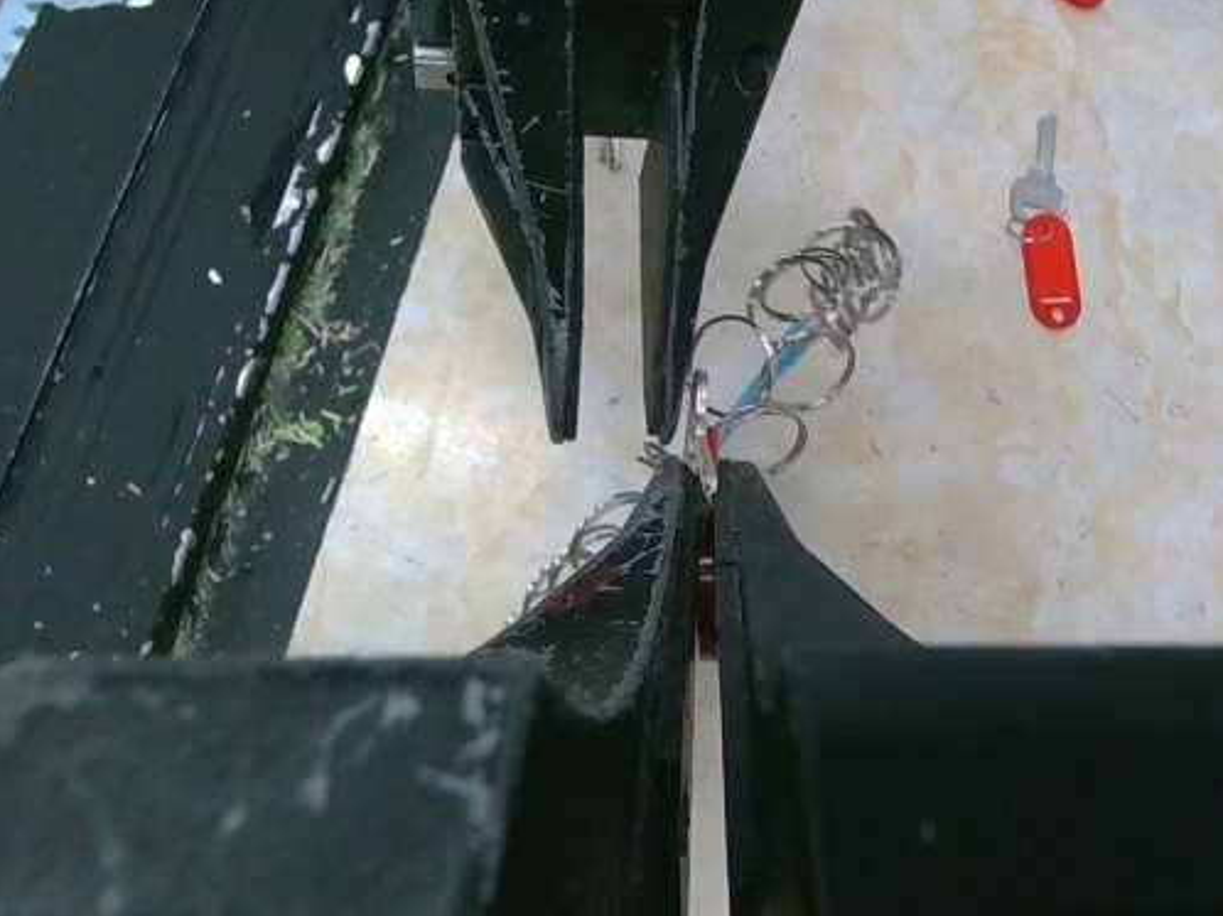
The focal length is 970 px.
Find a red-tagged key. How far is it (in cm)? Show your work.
Position in the image: (1044, 236)
Edges: (1044, 214), (1058, 328)
Size in the image = √((1058 − 1044)² + (328 − 214)²) = 115 px
Physical size ≈ 4.9 cm
Distance from the camera = focal length × physical size / size in the image = 970 × 4.9 / 115 = 41.3 cm
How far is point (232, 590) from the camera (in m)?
0.337
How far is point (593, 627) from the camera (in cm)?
8.4
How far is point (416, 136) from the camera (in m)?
0.383
